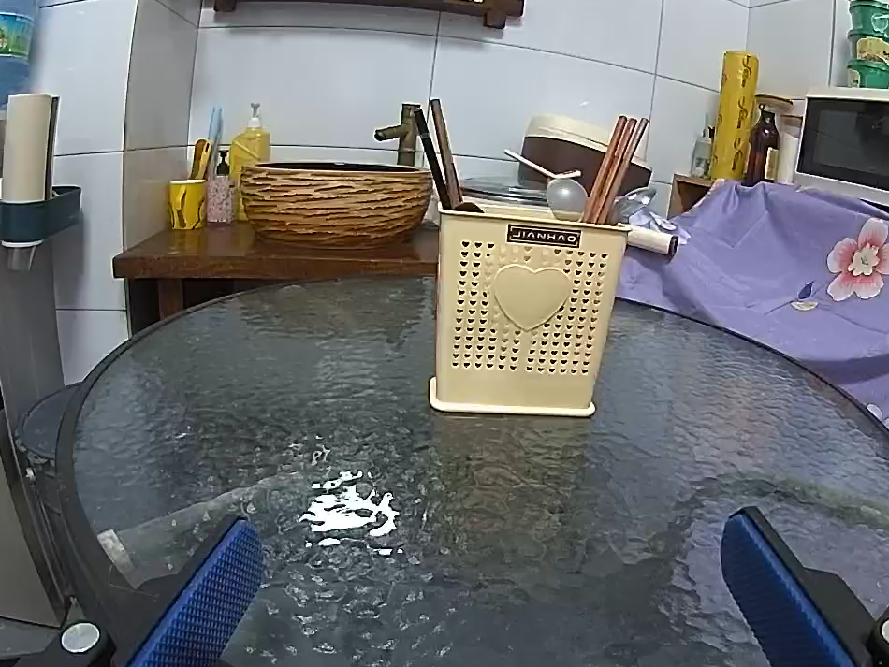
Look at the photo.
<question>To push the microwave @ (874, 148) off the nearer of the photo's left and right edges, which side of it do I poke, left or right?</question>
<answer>Left</answer>
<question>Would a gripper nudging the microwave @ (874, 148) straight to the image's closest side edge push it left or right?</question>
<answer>Right</answer>
